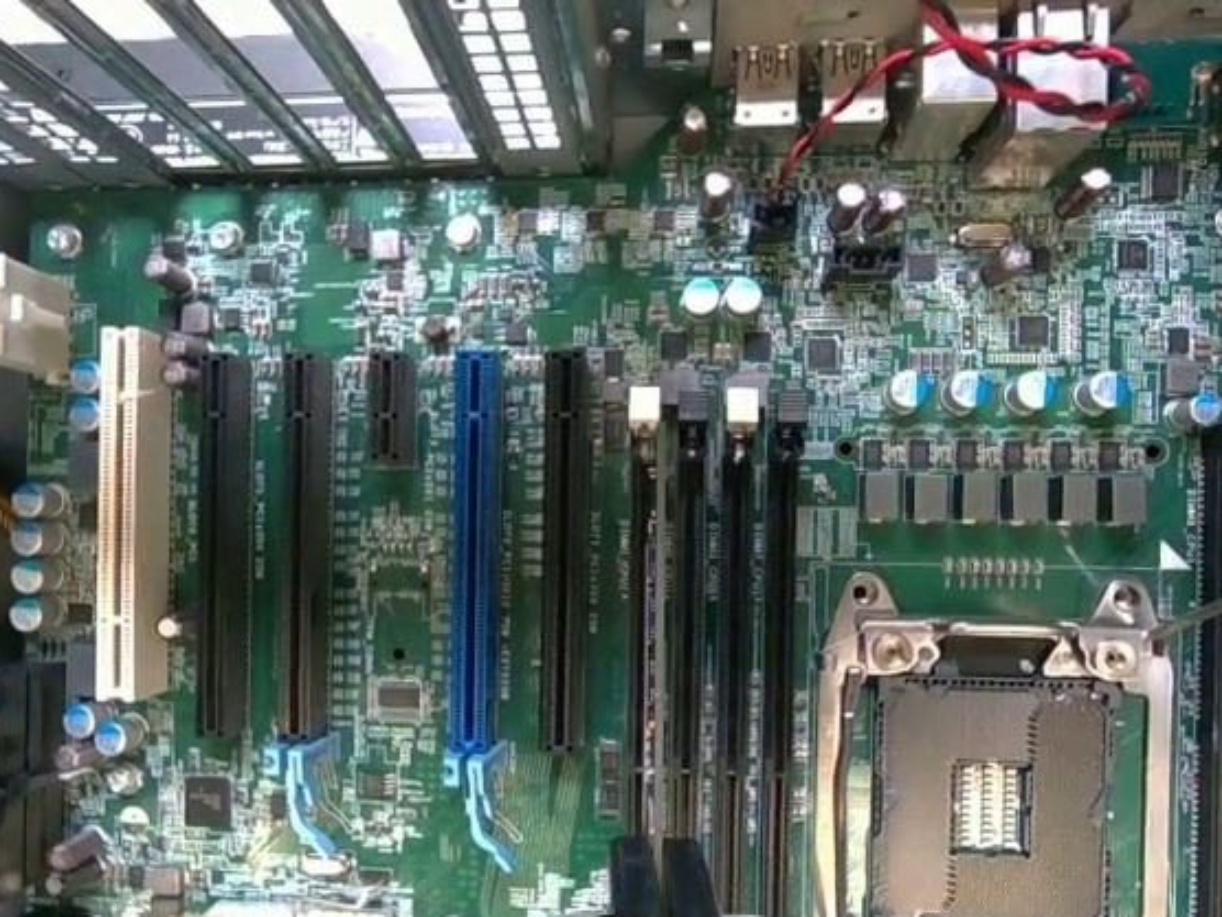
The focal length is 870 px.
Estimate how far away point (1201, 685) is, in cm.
18.8
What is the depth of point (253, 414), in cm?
20.9
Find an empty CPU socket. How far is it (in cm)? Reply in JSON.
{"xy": [985, 792], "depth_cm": 19.2}
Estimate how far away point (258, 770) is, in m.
0.210
